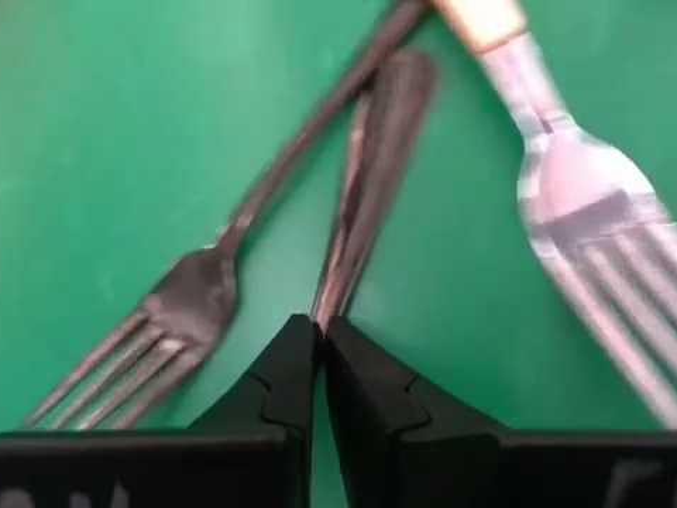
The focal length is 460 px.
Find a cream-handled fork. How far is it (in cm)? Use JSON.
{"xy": [590, 212], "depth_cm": 10.2}
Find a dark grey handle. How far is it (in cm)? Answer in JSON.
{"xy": [377, 155], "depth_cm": 11.9}
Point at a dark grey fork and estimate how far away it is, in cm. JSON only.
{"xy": [174, 305], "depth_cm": 12.6}
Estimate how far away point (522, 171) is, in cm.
11.0
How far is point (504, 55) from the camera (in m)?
0.114
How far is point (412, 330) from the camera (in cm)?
10.9
